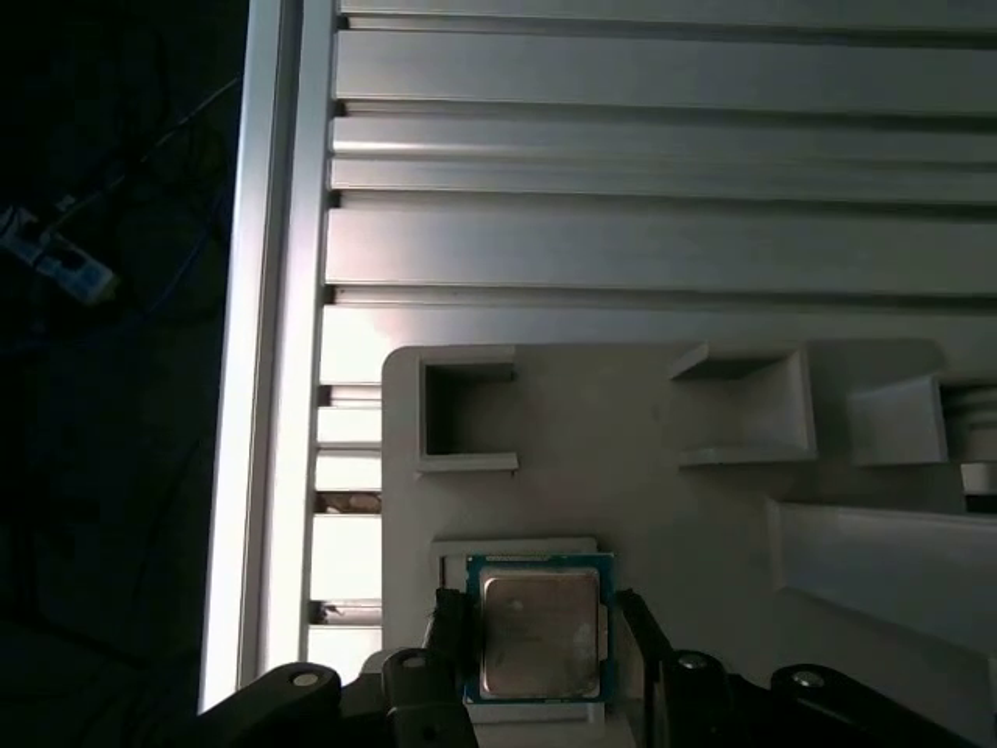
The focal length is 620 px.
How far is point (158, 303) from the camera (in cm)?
108.1
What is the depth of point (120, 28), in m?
1.147
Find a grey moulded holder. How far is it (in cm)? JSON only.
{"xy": [742, 398], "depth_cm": 22.9}
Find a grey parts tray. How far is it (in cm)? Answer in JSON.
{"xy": [770, 486], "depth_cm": 22.8}
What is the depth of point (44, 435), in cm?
103.7
